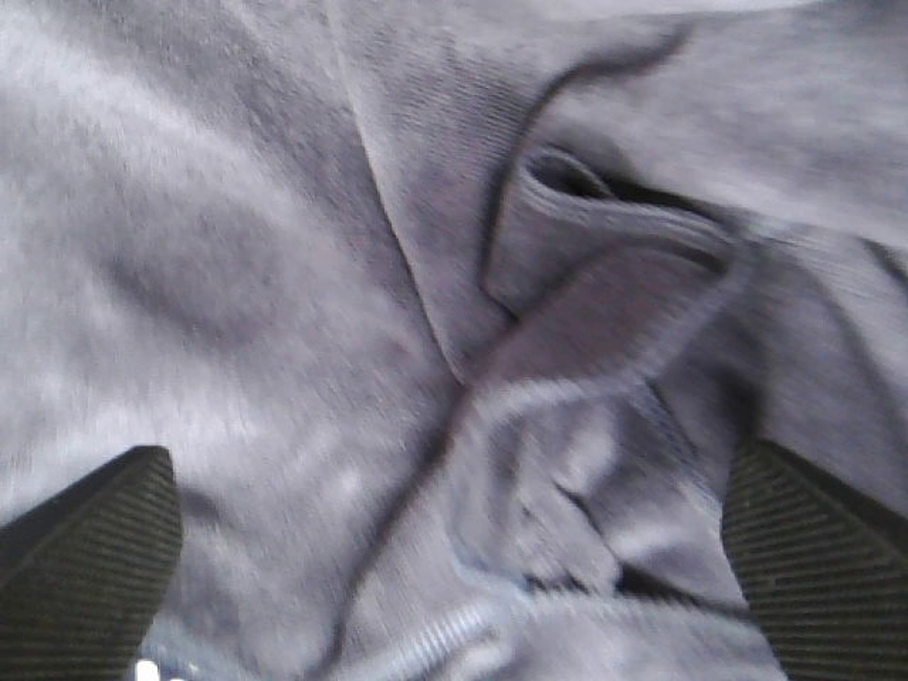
**Question:** how far to the dark navy towel at pixel (x=356, y=284) from gripper tips in each direction
**Answer:** Left: 2.5 centimetres, up: 1.1 centimetres, forward: 8.0 centimetres

